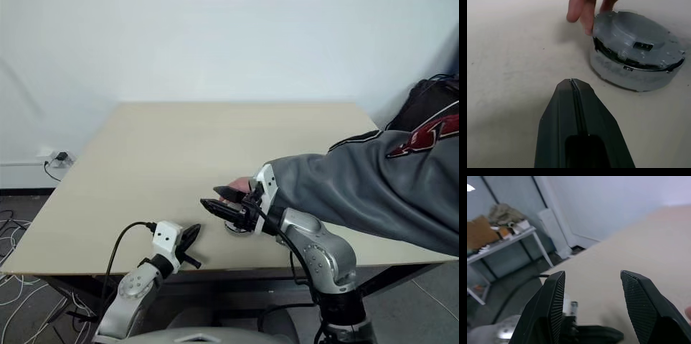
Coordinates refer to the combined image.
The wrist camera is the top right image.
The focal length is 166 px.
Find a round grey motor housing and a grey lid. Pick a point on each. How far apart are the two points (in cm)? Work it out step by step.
Round grey motor housing: pixel (632, 74), depth ≈ 14.2 cm
Grey lid: pixel (630, 38), depth ≈ 14.5 cm
Gap in the image plane ≈ 3.2 cm
Depth gap = 14.5 − 14.2 = 0.3 cm
Total distance = √(gap in the image plane² + depth gap²) = √(3.2² + 0.3²) = 3.2 cm
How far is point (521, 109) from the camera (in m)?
0.15
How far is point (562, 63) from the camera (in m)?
0.19
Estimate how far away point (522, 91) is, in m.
0.16
